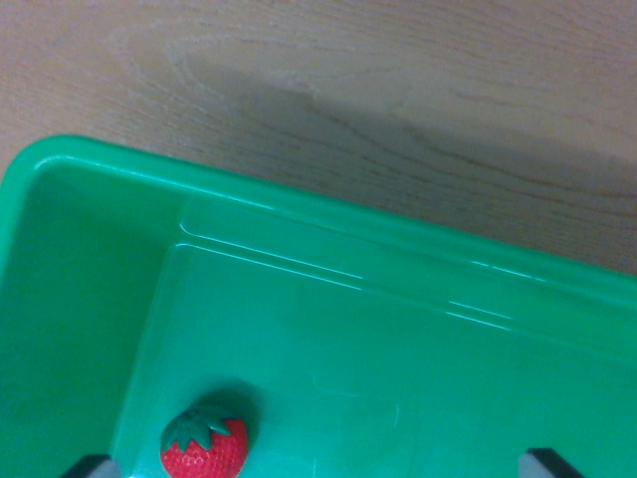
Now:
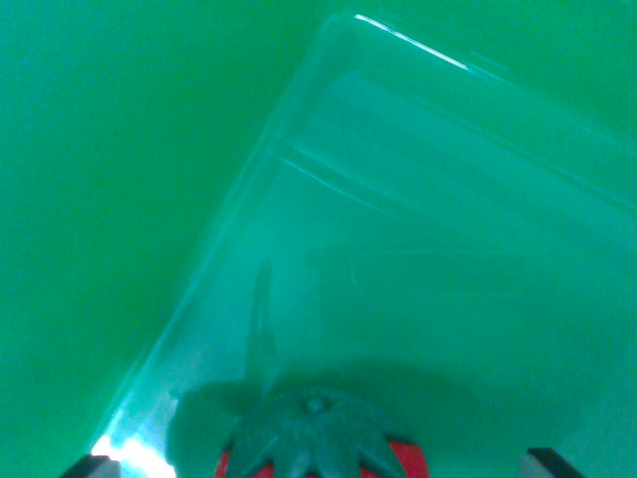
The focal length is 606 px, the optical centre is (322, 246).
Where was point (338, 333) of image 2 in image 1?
[206, 381]
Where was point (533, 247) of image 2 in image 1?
[278, 324]
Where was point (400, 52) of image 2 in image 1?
[204, 254]
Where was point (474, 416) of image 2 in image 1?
[269, 401]
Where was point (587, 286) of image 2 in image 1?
[303, 335]
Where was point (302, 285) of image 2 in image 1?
[185, 364]
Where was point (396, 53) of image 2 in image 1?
[202, 254]
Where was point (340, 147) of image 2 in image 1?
[188, 300]
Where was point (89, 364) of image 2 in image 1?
[100, 422]
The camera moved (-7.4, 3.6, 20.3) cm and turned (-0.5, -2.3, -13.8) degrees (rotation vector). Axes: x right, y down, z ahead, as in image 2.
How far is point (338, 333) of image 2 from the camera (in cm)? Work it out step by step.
In image 1: (206, 381)
Lens distortion: small
Corrected for the turn = (206, 381) rotated by (0.5, 2.3, 13.8) degrees = (203, 346)
Shift in x = 203 − 338 = -135 px
Pixels from centre = 203 − 322 = -119 px
Depth = (focal length × move right − pixels from centre × move ahead) / shift = (606 × (-7.4) − (-119) × 20.3) / (-135) = (-4484.4 − (-2415.7)) / (-135) = -2068.7 / (-135) = 15.3 cm
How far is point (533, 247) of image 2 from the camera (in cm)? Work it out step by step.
In image 1: (278, 324)
Lens distortion: small
Corrected for the turn = (278, 324) rotated by (0.5, 2.3, 13.8) degrees = (286, 309)
Shift in x = 286 − 533 = -247 px
Pixels from centre = 286 − 322 = -36 px
Depth = (focal length × move right − pixels from centre × move ahead) / shift = (606 × (-7.4) − (-36) × 20.3) / (-247) = (-4484.4 − (-730.8)) / (-247) = -3753.6 / (-247) = 15.2 cm
